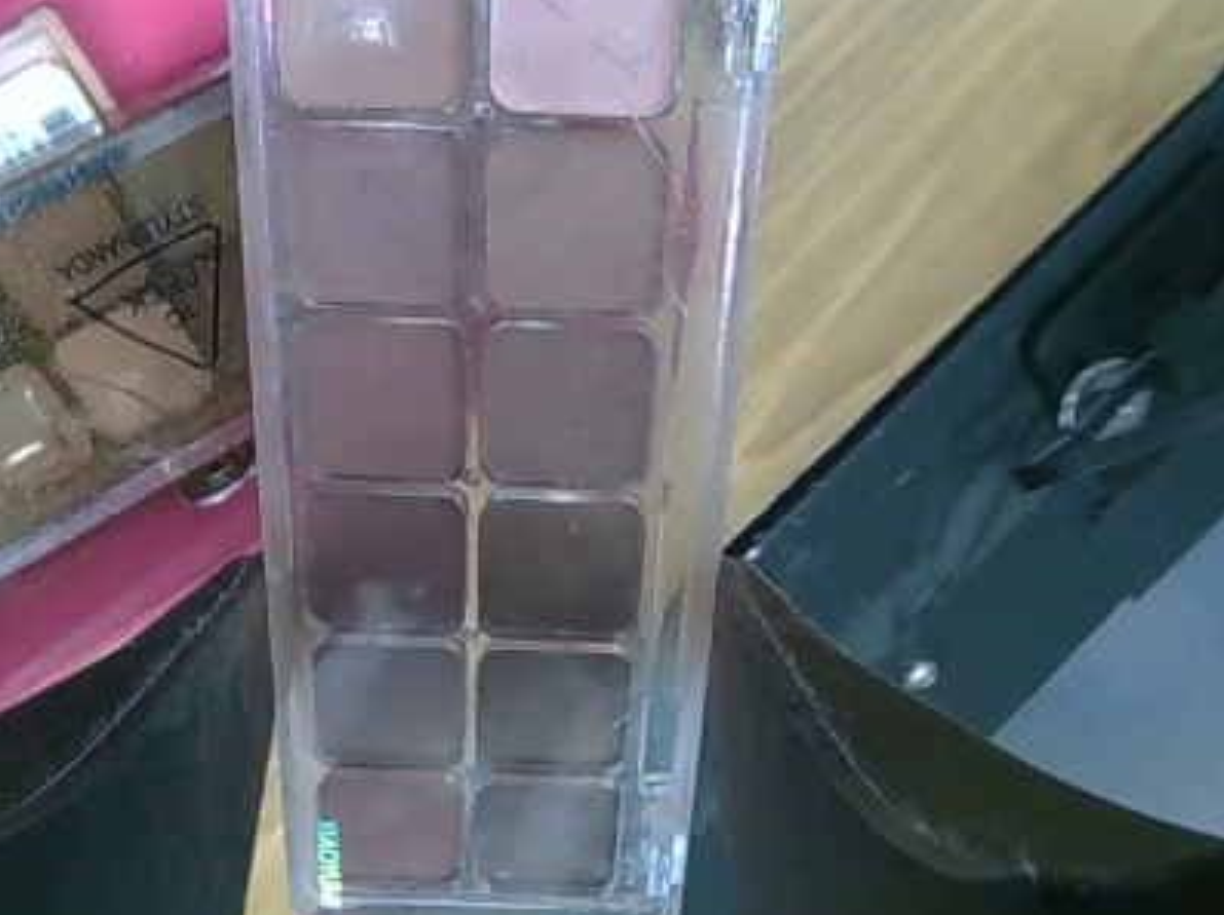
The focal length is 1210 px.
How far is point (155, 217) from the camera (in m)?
0.17
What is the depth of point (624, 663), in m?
0.14
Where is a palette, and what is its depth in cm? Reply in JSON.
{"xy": [501, 84], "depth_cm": 11.5}
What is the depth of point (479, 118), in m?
0.12
